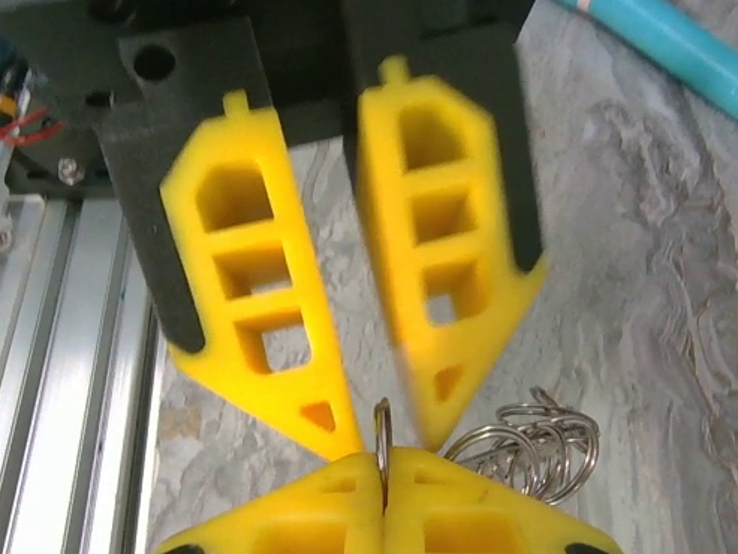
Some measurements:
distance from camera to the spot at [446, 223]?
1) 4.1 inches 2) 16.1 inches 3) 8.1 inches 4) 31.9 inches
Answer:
1
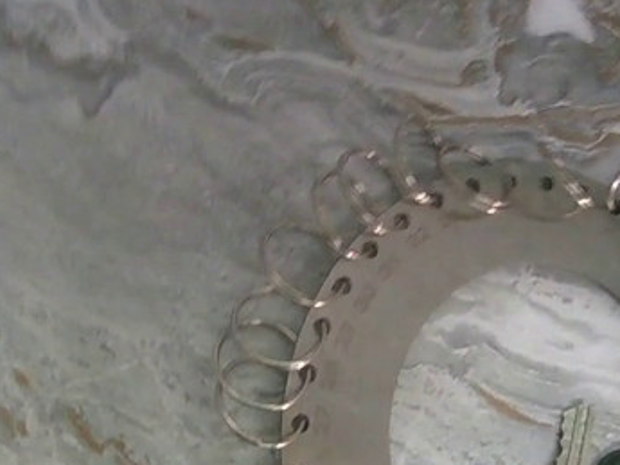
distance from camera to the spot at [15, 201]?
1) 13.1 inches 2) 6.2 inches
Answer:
2
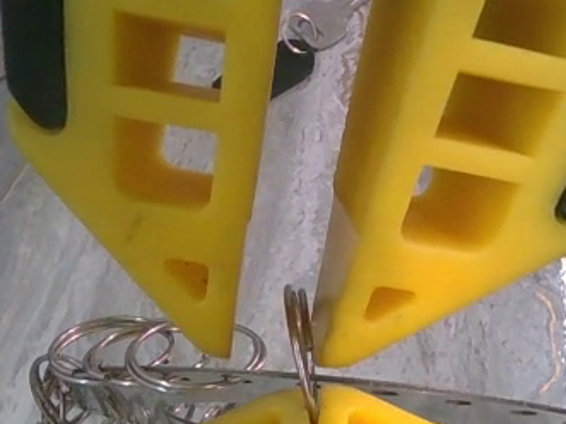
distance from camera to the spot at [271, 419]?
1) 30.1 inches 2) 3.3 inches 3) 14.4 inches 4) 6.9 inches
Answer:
2
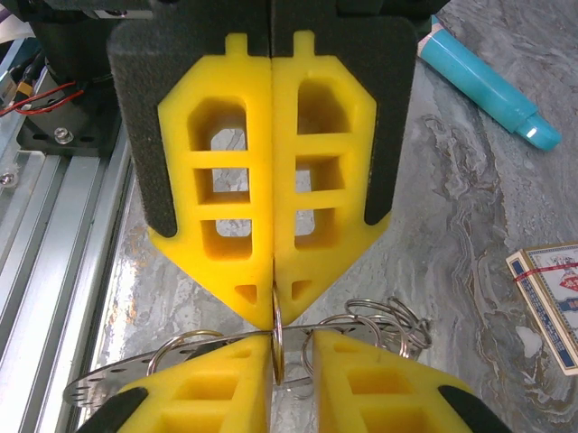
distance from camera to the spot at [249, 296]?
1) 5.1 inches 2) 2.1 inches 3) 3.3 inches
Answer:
3
